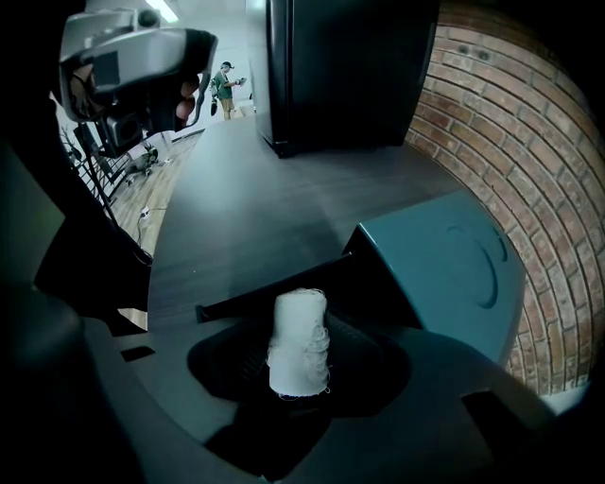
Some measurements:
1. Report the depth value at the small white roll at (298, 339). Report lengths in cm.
The depth is 8.9cm.
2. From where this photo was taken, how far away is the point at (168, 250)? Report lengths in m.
It's 0.151m away.
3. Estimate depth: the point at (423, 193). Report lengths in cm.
It's 24.2cm away.
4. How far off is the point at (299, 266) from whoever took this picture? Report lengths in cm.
I'd say 14.9cm.
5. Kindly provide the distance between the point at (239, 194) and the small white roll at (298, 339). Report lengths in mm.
About 213mm apart.
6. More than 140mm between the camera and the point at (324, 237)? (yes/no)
yes
